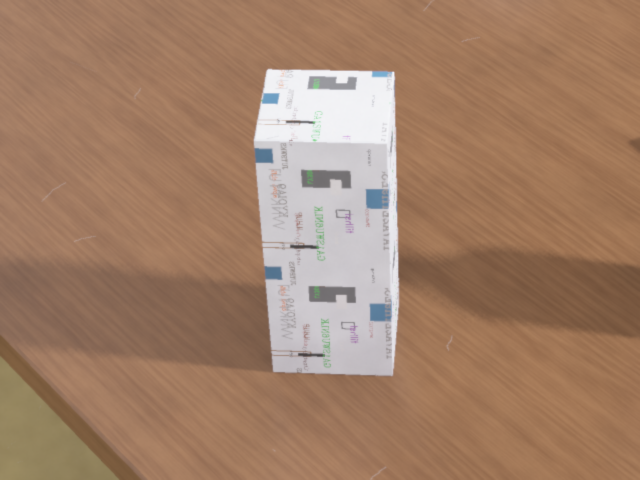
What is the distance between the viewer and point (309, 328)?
1148 millimetres

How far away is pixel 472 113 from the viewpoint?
4.507 ft

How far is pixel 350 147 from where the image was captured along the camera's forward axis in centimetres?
104.9

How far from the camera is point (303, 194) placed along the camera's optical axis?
3.529 ft

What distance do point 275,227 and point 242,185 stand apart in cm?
23.1

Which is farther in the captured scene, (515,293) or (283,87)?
(515,293)

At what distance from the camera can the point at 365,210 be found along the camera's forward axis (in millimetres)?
1080

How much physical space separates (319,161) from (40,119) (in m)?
0.40

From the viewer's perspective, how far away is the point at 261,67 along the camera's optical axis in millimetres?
1430

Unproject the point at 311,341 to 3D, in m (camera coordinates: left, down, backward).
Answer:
(0.005, 0.064, -1.155)

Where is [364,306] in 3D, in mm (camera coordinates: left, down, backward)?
(-27, 41, -1131)

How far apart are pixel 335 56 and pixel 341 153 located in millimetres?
395

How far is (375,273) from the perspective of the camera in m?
1.11

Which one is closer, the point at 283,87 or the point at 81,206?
the point at 283,87

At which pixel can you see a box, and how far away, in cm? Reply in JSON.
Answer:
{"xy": [329, 219], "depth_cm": 108.7}

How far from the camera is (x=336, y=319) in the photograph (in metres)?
1.14

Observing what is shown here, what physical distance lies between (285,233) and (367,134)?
0.287 feet

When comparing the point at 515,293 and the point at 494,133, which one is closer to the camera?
the point at 515,293
